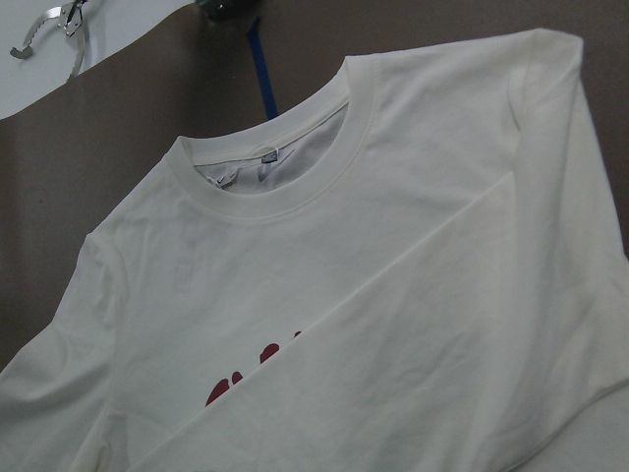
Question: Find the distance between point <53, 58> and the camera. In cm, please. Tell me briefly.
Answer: Maybe 66.1 cm.

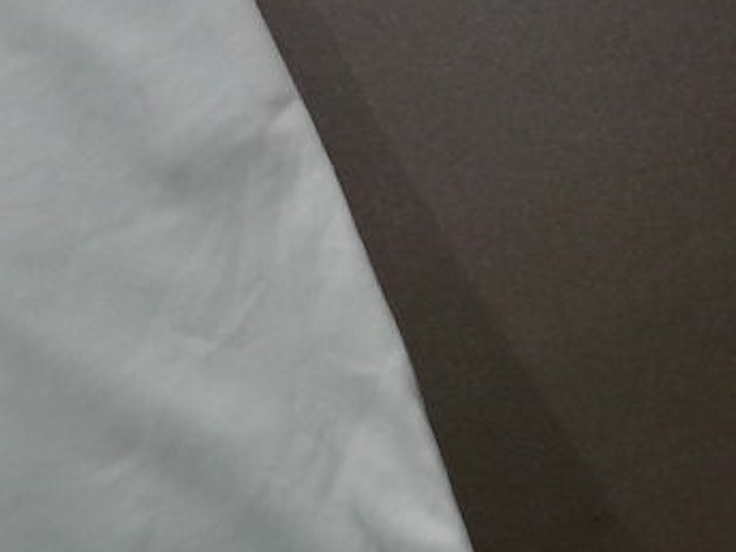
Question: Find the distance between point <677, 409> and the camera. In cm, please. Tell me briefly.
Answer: Maybe 18.4 cm.

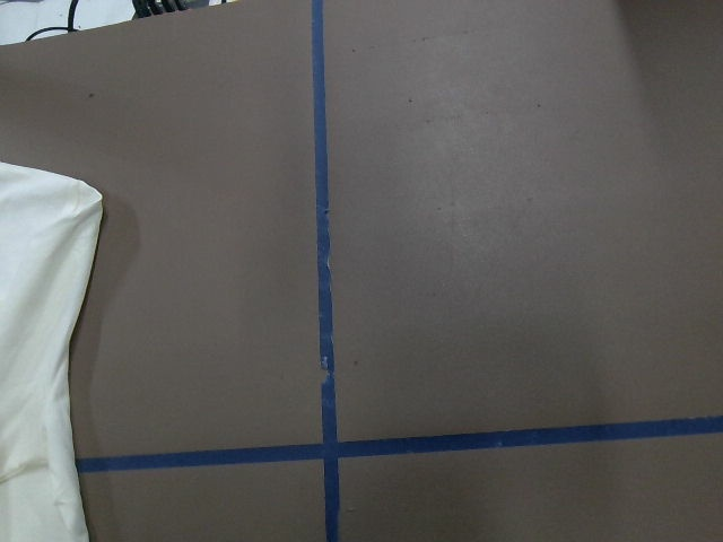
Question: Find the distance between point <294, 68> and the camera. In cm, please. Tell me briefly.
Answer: Maybe 45.5 cm.

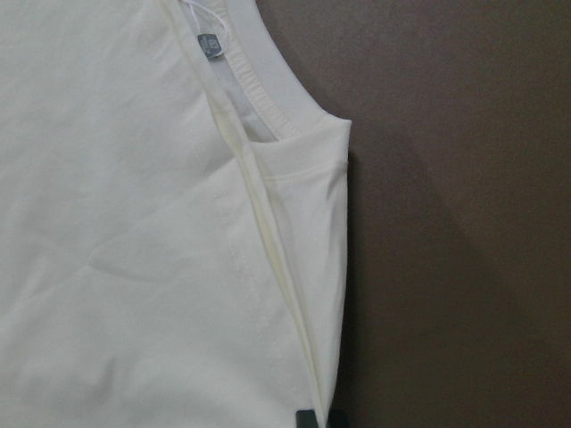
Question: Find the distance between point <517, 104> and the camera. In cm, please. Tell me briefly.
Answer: Maybe 20.5 cm.

